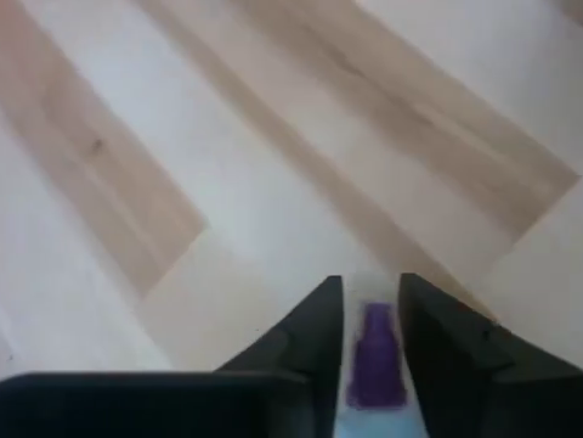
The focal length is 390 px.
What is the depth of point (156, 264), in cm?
14.1
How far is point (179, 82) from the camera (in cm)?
14.7
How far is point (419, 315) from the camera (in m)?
0.084
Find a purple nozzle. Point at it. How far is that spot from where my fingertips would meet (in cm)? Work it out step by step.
Where the fingertips would meet: pixel (375, 291), depth ≈ 11.0 cm
Purple nozzle: pixel (375, 391), depth ≈ 10.4 cm
Forward = object depth - fingertip depth = 10.4 - 11.0 = -0.6 cm
Right of the fingertips ≈ 0.0 cm
Down from the fingertips ≈ 2.6 cm
Total distance = √(forward² + right² + down²) = √((-0.6)² + 0.0² + 2.6²) = 2.7 cm
